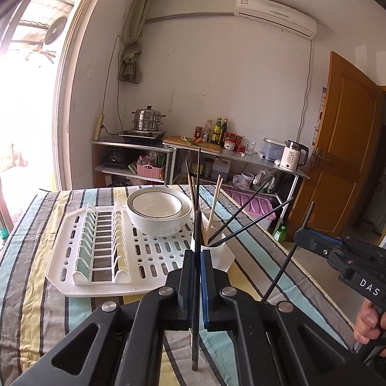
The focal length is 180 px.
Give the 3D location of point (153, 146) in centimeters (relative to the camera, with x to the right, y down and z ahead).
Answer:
(-30.0, -35.4, 134.4)

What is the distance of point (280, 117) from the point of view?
1.539m

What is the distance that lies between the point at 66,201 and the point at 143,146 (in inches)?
36.87

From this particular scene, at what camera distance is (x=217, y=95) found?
1564 millimetres

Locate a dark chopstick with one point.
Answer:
[195,326]

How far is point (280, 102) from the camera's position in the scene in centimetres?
147.9

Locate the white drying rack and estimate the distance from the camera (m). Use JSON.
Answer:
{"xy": [153, 270], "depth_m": 0.327}

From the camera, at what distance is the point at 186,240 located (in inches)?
16.79

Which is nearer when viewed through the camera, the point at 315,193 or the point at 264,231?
the point at 264,231

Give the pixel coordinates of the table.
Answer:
[37,285]

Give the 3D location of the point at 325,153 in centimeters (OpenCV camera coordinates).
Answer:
(114.1, -36.3, 125.5)

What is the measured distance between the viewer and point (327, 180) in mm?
1348

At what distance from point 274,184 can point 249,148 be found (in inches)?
16.79

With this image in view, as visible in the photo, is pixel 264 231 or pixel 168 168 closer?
pixel 264 231

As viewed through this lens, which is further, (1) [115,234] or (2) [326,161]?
(2) [326,161]

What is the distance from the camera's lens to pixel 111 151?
5.063 ft

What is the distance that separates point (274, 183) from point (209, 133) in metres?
0.799

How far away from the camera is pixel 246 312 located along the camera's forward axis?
0.060m

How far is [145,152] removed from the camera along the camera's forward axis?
1.523m

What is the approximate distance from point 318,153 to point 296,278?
134.8 cm
